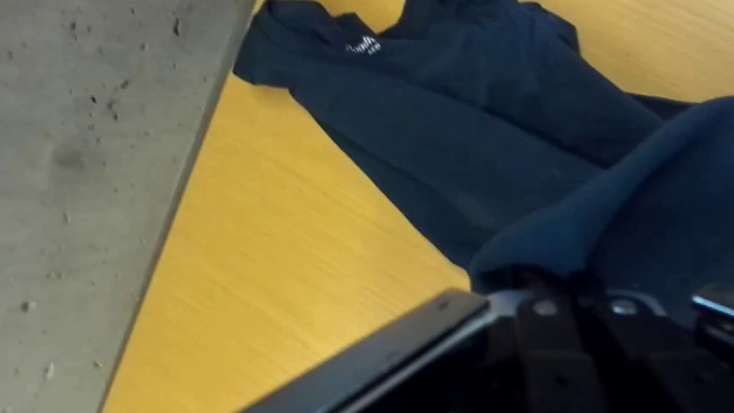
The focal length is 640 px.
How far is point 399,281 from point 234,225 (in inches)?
5.68

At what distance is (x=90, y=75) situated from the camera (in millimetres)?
404

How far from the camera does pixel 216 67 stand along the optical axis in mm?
492

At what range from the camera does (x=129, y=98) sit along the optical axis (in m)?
0.440

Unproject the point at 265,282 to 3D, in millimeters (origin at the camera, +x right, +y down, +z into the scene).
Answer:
(-78, 59, 511)

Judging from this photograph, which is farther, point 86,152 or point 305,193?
point 305,193

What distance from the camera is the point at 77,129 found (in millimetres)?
417

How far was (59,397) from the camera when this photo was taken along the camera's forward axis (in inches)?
21.33

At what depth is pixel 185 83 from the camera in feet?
1.555

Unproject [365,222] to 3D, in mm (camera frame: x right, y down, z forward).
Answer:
(-1, 12, 469)

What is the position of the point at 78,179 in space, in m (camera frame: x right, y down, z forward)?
(-0.185, -0.017, 0.440)

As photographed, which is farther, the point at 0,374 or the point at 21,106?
the point at 0,374

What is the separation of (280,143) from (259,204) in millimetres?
51

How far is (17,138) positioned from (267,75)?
14.9 cm

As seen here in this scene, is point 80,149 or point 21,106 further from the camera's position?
point 80,149

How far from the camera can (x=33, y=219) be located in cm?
42.7

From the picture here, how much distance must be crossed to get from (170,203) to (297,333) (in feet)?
0.489

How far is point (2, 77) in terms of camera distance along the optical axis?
0.359 metres

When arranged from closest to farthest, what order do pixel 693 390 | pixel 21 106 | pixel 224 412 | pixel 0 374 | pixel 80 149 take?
pixel 693 390
pixel 21 106
pixel 80 149
pixel 0 374
pixel 224 412

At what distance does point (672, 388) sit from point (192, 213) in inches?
19.02

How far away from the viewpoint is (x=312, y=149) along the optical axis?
0.484 meters

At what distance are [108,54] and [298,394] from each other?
35.9cm

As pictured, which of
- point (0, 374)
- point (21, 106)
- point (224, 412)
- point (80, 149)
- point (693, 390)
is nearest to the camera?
point (693, 390)
